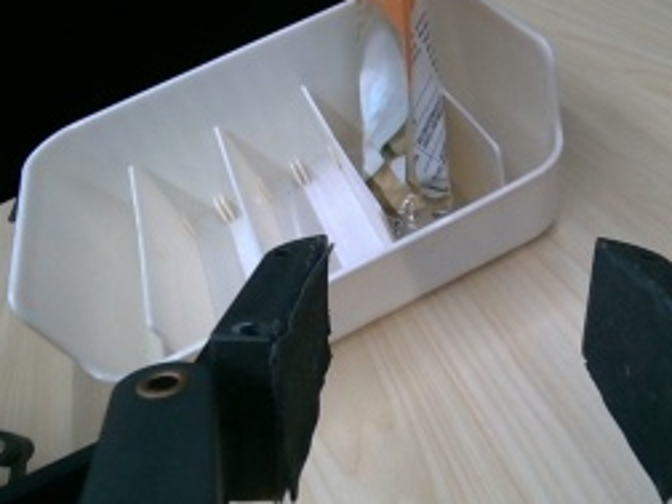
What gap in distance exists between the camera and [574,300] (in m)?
0.251

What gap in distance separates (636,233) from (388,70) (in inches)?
5.67

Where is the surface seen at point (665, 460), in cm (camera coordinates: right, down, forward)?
(4.4, 2.8, 7.3)

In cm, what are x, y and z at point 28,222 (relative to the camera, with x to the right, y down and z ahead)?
(-13.3, -1.3, 26.7)

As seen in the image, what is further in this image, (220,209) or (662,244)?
(220,209)

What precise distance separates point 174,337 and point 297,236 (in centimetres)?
10.7

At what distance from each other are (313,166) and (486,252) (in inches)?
5.40

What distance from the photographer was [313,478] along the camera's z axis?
0.241m

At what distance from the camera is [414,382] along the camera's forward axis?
253 millimetres

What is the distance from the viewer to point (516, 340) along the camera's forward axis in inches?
9.80

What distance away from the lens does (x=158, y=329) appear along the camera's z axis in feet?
0.787

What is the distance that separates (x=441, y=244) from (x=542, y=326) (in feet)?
0.191

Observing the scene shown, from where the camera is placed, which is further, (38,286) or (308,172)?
(308,172)

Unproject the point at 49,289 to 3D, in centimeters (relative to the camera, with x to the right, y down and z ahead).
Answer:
(-11.7, 1.5, 25.2)

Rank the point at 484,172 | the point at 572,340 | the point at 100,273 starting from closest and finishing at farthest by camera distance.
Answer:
the point at 572,340, the point at 484,172, the point at 100,273

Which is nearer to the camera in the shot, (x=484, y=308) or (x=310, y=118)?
(x=484, y=308)

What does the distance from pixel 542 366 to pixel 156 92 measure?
0.235 metres

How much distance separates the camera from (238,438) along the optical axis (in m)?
0.076

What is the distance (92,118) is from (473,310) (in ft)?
0.707

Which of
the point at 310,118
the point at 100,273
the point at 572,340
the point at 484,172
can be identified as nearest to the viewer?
the point at 572,340

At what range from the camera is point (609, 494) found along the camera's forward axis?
0.196 metres

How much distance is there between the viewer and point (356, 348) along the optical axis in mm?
276

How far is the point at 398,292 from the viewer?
26.4 centimetres
